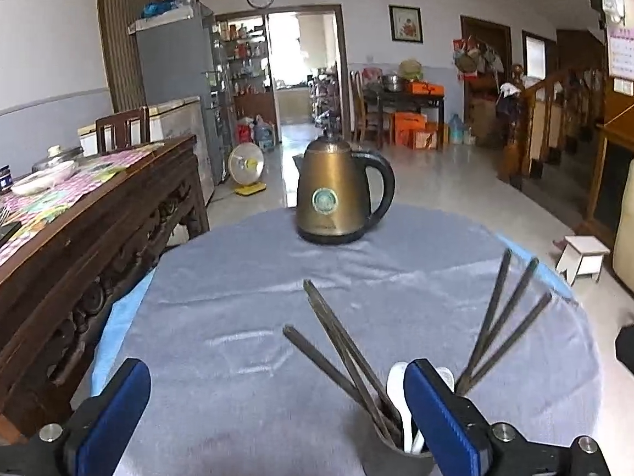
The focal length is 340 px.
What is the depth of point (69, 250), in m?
0.46
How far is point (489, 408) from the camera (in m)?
0.34
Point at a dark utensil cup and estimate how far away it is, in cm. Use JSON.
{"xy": [396, 464], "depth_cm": 23.1}
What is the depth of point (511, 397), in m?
0.34
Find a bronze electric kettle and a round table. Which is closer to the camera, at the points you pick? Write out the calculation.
Bronze electric kettle: pixel (338, 191), depth ≈ 66.2 cm
Round table: pixel (253, 387), depth ≈ 42.1 cm
Comparison: 42.1 < 66.2
Closer: round table
